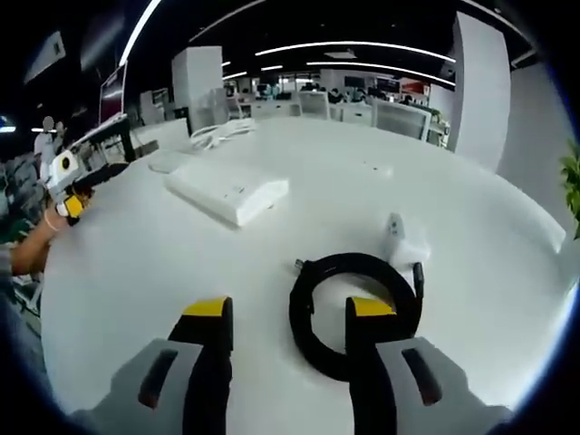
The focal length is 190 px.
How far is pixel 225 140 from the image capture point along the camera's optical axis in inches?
21.31

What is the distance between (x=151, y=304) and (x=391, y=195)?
335 millimetres

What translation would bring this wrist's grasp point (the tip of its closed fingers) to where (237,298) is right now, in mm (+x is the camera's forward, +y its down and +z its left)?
(11, 10, 52)

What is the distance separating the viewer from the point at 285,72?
4214mm

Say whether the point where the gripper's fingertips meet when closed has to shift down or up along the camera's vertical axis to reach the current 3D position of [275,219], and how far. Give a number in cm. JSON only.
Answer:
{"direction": "up", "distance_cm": 5.2}

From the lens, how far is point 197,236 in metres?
0.198

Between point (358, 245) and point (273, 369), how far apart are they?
0.140 meters

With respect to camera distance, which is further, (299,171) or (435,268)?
(299,171)

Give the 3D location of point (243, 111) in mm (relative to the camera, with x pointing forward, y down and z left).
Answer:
(2950, -1861, 801)

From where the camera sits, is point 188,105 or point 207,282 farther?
point 188,105

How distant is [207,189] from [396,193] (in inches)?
11.13

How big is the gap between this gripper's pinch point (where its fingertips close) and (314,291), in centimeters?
2.0

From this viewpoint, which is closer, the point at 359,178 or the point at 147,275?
the point at 147,275

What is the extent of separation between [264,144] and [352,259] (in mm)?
434

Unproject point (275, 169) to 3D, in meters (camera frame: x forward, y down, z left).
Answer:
(0.340, -0.084, 0.025)

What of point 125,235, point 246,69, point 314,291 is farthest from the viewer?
point 246,69

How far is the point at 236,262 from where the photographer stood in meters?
0.170

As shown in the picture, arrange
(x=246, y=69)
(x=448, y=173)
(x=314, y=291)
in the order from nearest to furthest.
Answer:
(x=314, y=291)
(x=448, y=173)
(x=246, y=69)

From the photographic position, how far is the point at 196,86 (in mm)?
3328

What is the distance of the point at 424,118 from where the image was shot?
97.2 cm

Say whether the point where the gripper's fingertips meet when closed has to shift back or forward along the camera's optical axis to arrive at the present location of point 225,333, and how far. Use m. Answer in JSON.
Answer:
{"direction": "back", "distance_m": 0.053}

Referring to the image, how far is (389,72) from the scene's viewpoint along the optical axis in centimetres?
346.8

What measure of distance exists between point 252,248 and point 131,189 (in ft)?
1.127

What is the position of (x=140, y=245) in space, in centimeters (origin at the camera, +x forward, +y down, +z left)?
(18.3, 3.5, 18.2)

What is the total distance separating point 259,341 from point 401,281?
0.358ft

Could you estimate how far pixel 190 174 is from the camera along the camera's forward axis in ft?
0.881

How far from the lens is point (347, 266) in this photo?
0.445 ft
